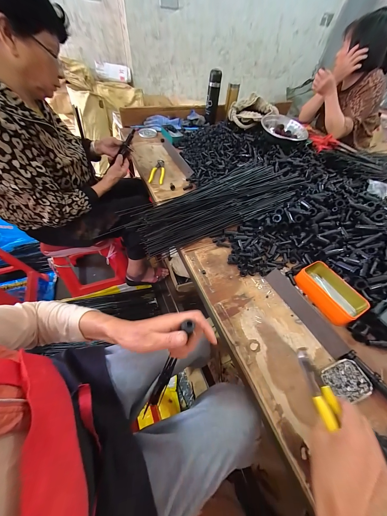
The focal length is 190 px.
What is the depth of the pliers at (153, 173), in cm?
76.4
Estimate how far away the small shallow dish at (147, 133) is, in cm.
99.3
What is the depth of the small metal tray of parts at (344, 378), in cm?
35.7
